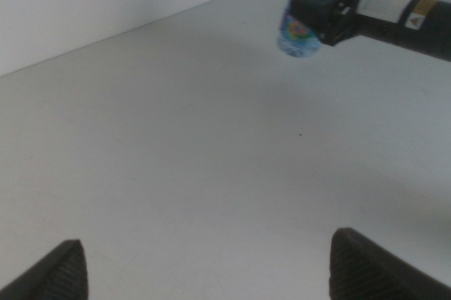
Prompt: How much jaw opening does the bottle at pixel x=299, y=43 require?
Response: To grasp the bottle at pixel x=299, y=43, the gripper must open about 5.4 cm.

